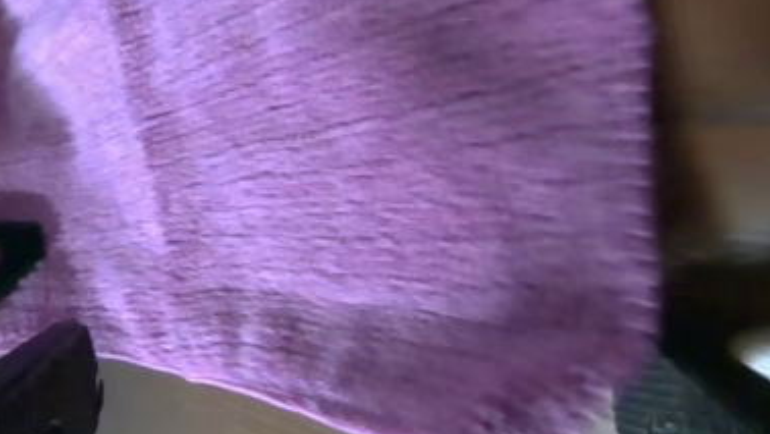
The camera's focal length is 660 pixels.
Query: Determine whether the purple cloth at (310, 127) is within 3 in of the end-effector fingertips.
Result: Yes
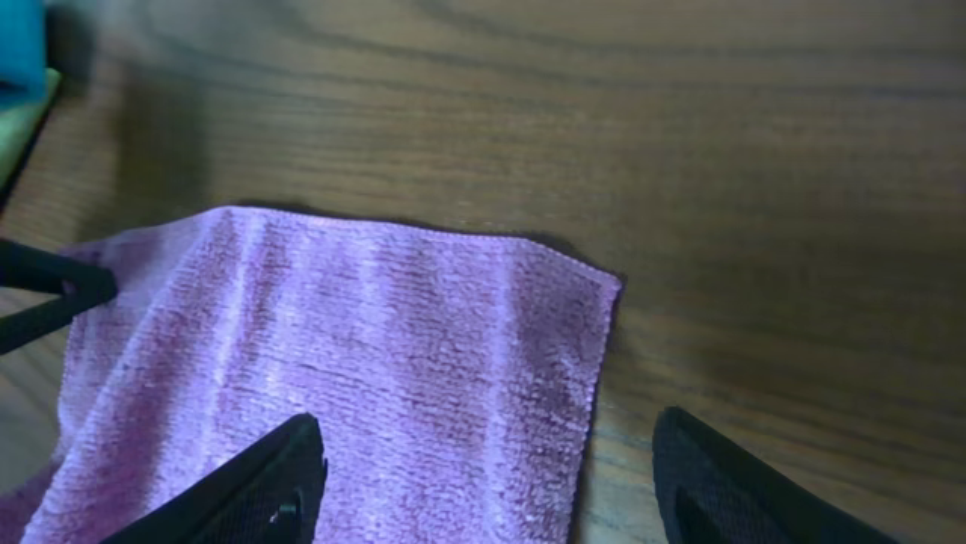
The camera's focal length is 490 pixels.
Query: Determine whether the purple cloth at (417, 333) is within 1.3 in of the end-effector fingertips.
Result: No
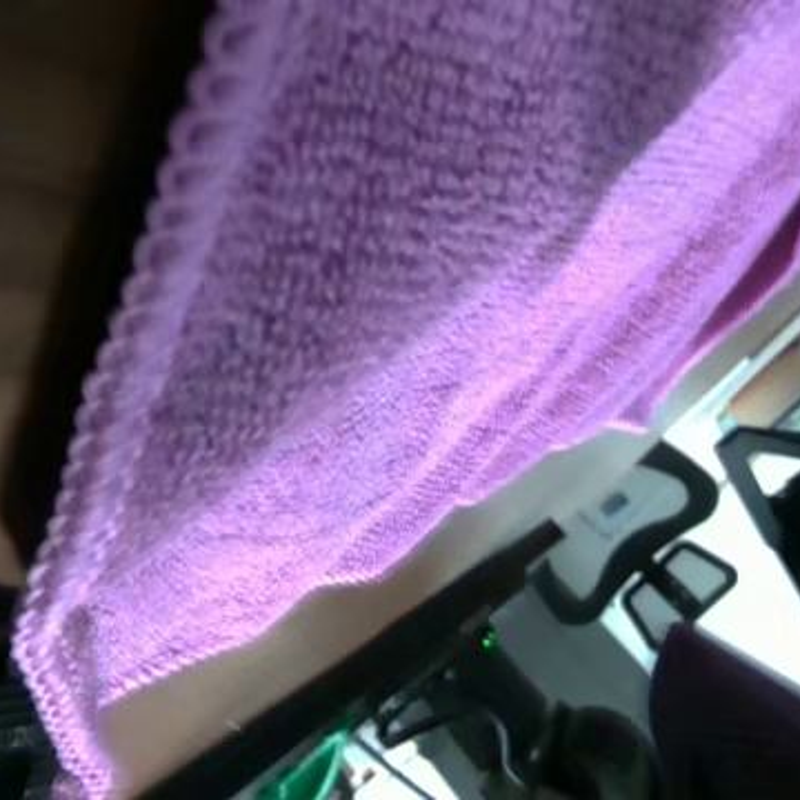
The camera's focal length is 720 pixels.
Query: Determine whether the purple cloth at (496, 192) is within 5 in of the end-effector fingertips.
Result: Yes
